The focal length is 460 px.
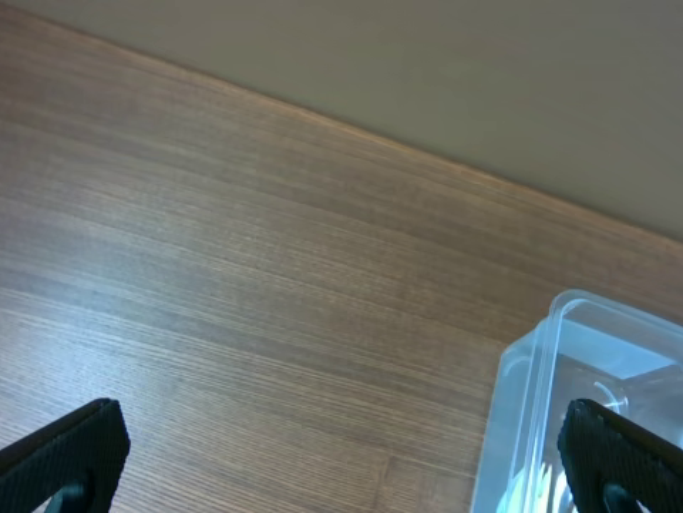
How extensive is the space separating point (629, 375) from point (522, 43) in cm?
27.1

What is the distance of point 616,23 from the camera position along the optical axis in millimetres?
305

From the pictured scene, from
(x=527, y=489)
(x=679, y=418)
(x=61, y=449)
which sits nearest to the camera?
(x=61, y=449)

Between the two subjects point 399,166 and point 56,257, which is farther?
point 399,166

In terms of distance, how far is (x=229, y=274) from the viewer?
0.387 meters

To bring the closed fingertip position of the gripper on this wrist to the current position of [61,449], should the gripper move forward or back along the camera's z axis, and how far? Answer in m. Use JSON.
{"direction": "back", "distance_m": 0.020}

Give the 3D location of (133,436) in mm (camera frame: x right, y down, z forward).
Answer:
(-146, 126, 324)

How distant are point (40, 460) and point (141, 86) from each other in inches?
18.37

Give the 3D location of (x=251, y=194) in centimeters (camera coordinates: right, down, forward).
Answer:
(-8.2, -5.6, 42.3)

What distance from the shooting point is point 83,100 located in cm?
44.6

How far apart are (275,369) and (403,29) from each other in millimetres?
284

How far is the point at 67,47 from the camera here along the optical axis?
1.550ft

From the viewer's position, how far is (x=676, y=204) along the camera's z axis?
1.393ft

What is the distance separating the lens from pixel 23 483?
0.219 ft

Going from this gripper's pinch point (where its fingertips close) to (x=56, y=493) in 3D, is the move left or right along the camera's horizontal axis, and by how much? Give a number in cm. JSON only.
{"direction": "left", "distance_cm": 4.7}

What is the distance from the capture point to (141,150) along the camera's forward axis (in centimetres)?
42.9

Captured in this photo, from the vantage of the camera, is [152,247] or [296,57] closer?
[152,247]

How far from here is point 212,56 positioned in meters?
0.456

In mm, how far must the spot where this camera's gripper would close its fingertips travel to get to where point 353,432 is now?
267

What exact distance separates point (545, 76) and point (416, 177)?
0.145m

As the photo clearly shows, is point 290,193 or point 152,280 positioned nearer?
point 152,280

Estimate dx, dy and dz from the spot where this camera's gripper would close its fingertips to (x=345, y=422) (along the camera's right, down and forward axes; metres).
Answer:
(0.002, 0.091, 0.251)

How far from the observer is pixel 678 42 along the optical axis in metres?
0.302

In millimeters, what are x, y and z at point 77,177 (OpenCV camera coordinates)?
(-233, -70, 409)

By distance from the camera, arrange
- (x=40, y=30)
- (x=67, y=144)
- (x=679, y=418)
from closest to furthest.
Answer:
(x=679, y=418) < (x=67, y=144) < (x=40, y=30)

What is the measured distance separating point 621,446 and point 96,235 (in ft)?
1.324

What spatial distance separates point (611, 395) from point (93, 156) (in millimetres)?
498
